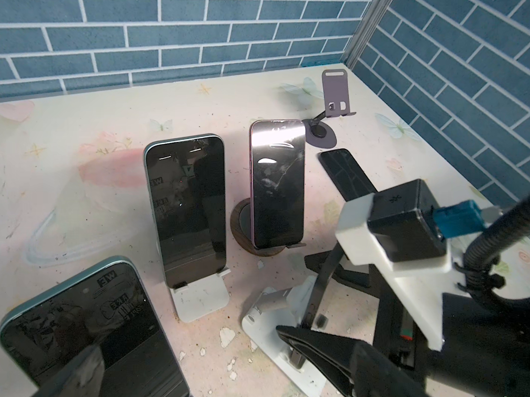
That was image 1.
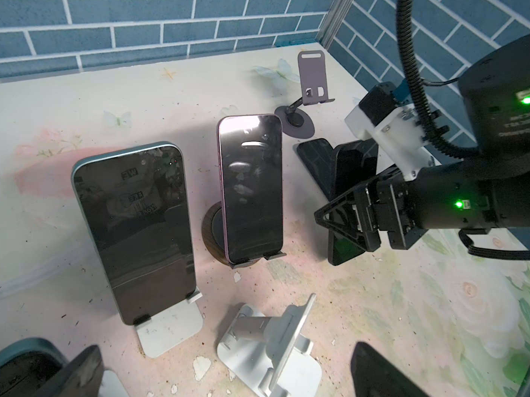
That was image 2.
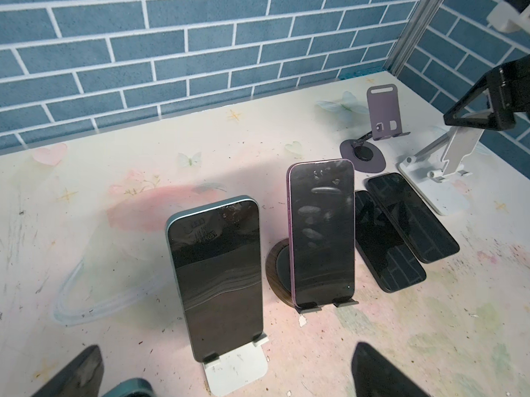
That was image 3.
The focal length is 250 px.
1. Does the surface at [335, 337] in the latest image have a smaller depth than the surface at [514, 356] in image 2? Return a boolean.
true
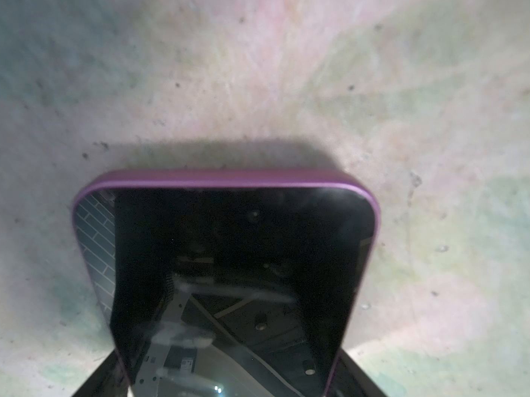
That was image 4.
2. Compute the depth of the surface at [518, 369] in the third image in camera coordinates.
about 341 millimeters
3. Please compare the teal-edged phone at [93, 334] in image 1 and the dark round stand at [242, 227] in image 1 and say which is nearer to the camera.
the teal-edged phone
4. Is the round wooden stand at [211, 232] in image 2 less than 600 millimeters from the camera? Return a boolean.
true
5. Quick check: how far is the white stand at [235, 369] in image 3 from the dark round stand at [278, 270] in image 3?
about 115 millimeters
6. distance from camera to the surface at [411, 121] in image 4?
about 63 millimeters
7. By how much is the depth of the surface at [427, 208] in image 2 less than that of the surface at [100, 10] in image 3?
76 millimeters
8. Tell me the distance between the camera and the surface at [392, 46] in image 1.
about 724 millimeters
